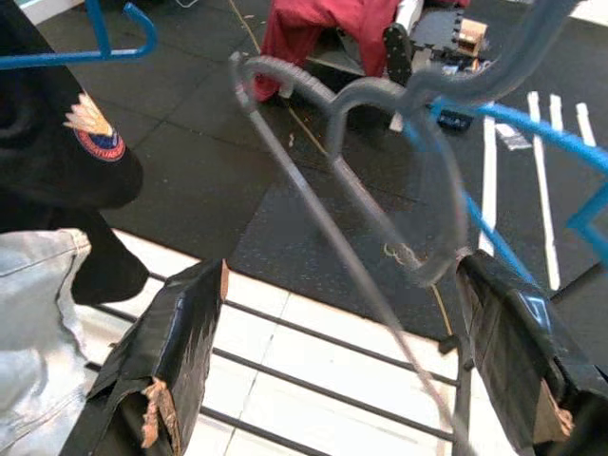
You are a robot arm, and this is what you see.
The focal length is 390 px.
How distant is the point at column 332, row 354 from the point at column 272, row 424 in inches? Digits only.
8.1
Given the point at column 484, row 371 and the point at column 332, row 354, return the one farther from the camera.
point at column 332, row 354
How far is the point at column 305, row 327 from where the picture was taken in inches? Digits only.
38.1
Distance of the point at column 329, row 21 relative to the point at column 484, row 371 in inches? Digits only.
45.4
